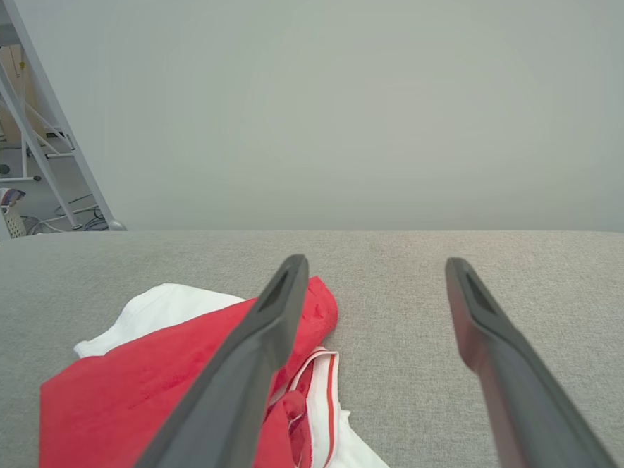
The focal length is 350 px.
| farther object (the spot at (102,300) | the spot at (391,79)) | The spot at (391,79). |
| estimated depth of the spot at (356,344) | 29.6 centimetres. |
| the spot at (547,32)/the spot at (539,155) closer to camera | The spot at (547,32). |
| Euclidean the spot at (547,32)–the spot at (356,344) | 52.7 centimetres. |
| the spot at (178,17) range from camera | 60.3 centimetres. |
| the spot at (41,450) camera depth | 23.7 centimetres. |
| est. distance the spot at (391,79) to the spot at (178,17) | 37.1 centimetres. |
